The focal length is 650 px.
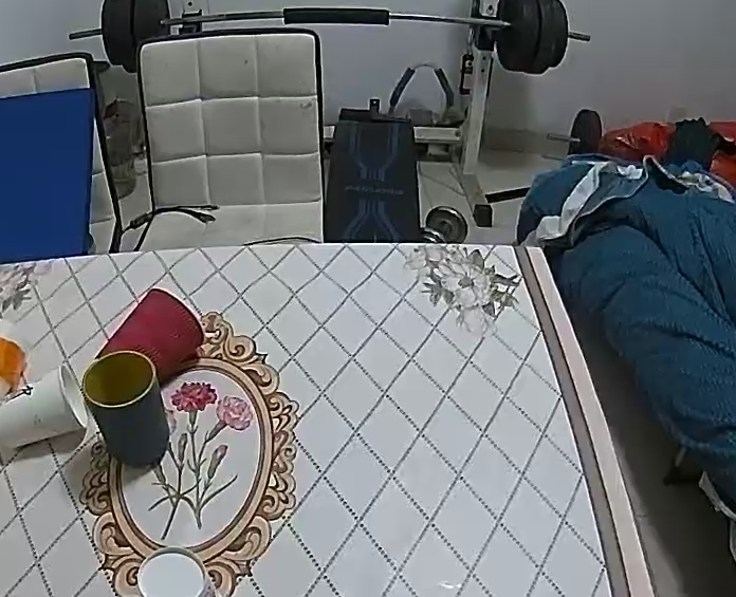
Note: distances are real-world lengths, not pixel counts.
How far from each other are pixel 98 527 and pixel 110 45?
1.800 meters

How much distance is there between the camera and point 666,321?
1445 millimetres

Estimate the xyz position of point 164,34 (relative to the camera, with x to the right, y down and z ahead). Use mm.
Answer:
(-650, -923, 2016)

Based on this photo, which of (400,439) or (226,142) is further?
(226,142)

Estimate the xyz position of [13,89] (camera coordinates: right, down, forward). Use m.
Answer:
(-0.775, -0.515, 1.278)

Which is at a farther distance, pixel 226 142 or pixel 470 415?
pixel 226 142

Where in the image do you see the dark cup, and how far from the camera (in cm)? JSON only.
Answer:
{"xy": [127, 406], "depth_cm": 54.5}

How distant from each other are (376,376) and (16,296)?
50.6 centimetres

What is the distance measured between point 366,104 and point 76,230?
1.584 m

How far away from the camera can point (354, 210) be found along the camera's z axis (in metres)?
2.028

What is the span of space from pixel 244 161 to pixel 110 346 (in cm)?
91.0

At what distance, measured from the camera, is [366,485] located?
61.9 centimetres

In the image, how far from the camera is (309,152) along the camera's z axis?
149.4 cm

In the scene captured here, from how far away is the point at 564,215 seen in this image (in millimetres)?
1844

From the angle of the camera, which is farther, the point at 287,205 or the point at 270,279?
the point at 287,205

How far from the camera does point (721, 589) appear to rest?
1.292 meters

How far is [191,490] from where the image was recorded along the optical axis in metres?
0.599

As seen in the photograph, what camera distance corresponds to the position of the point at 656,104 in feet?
8.784
